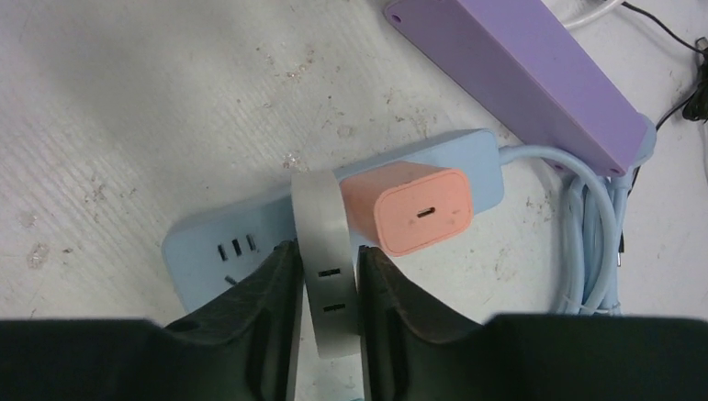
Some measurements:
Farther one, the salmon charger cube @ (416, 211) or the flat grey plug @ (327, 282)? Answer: salmon charger cube
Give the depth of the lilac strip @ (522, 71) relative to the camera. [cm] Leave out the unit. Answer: 18.8
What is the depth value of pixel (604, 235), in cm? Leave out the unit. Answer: 25.8
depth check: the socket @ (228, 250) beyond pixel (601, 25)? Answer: no
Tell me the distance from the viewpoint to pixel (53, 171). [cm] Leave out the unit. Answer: 16.7
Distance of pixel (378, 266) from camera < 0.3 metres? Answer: yes
